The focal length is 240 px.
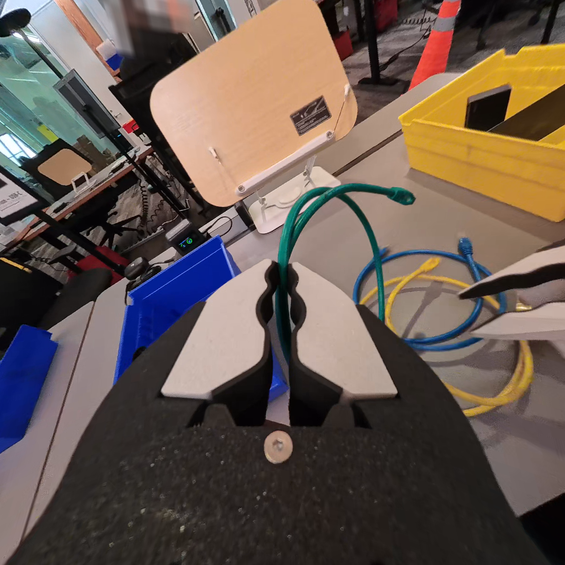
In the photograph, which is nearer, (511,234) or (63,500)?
(63,500)

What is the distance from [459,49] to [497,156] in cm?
303.0

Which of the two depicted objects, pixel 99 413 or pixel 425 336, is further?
pixel 425 336

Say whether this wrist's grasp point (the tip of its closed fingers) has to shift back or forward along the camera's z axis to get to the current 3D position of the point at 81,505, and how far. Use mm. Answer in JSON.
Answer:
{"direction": "back", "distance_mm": 100}

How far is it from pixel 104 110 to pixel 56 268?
8.876 feet

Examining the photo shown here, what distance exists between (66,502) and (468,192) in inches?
20.81

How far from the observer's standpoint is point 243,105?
1.424 feet

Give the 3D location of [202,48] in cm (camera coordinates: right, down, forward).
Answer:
(-63.3, -185.5, 187.9)

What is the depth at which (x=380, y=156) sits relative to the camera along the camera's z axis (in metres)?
0.562

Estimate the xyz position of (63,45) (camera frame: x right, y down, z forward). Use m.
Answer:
(-3.736, -4.047, 4.047)

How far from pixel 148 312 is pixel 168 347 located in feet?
1.488

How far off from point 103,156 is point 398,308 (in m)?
5.928

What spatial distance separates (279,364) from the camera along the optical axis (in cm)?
33.0

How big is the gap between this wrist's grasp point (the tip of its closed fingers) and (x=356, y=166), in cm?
54.5

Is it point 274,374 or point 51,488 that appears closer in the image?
point 274,374

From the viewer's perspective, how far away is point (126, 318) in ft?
1.357

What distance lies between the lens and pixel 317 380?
6.6cm

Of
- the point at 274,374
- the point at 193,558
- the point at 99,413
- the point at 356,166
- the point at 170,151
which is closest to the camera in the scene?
the point at 193,558

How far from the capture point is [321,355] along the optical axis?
0.240ft

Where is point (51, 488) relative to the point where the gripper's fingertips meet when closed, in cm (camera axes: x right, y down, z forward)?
(-38.6, 35.5, 25.5)

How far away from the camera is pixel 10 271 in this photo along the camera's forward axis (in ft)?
4.532

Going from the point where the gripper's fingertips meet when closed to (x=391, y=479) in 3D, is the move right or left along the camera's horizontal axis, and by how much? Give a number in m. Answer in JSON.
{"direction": "right", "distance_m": 0.022}

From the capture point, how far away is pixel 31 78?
3981mm

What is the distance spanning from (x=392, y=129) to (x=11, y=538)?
109.2 centimetres

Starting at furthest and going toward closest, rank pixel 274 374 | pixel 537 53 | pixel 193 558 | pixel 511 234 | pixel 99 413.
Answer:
1. pixel 537 53
2. pixel 511 234
3. pixel 274 374
4. pixel 99 413
5. pixel 193 558

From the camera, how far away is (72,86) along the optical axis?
4.552 ft

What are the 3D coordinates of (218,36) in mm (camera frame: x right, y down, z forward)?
(-388, -1483, 1431)
